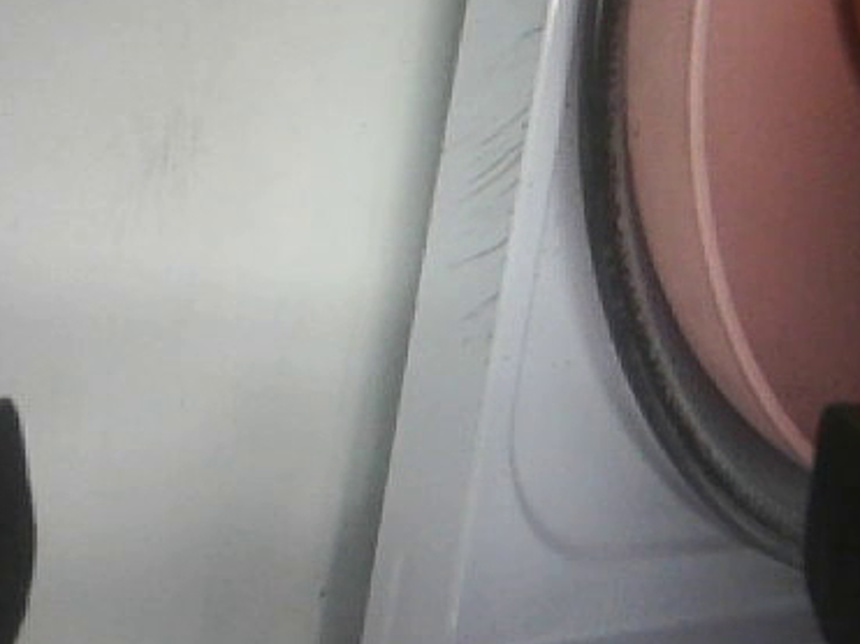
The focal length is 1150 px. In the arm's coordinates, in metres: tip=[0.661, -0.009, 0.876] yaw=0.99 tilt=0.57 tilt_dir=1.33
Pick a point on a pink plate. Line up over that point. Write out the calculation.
Pink plate: pixel (851, 249)
Spot straight below the gripper: (72, 242)
Error right in the image ≈ 0.165 m
Error up in the image ≈ -0.010 m
Image right, in the arm's axes = (cos(yaw), sin(yaw)) = (cos(0.99), sin(0.99)) = (0.549, 0.836)
Image up, in the arm's axes = (-sin(yaw), cos(yaw)) = (-0.836, 0.549)
Move = error right × image right + error up × image up = 0.165 × (0.549, 0.836) + (-0.010) × (-0.836, 0.549) = (0.099, 0.132) m
Target = tip + move = (0.661, -0.009) + (0.099, 0.132) = (0.760, 0.123) m
Distance to move = √(0.099² + 0.132²) = 0.165 m
Lined up before the move (within 0.02 m)? 0.165 ≥ 0.02, so no
